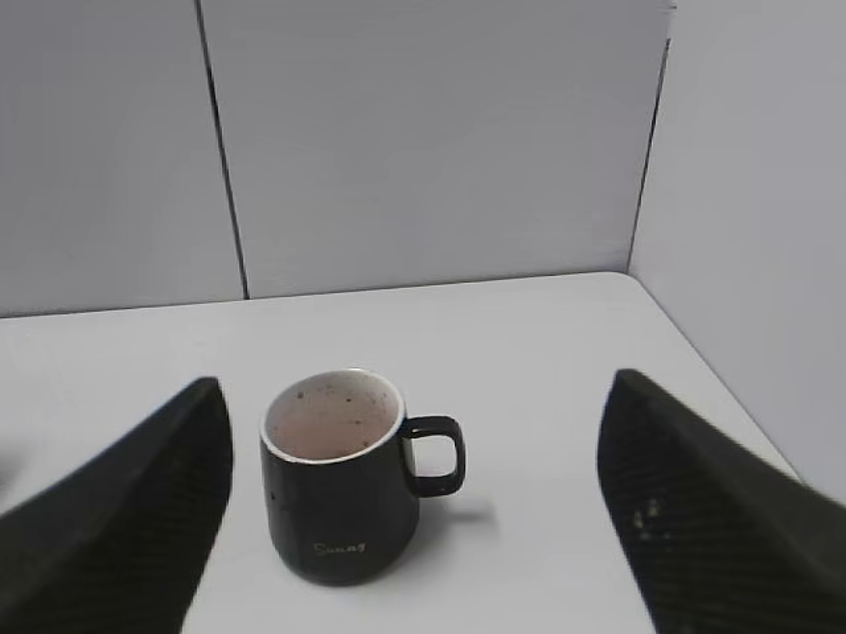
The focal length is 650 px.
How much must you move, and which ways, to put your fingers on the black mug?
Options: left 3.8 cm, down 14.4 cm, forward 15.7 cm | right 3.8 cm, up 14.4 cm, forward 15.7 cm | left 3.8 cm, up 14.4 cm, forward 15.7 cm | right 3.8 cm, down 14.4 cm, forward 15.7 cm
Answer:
left 3.8 cm, down 14.4 cm, forward 15.7 cm
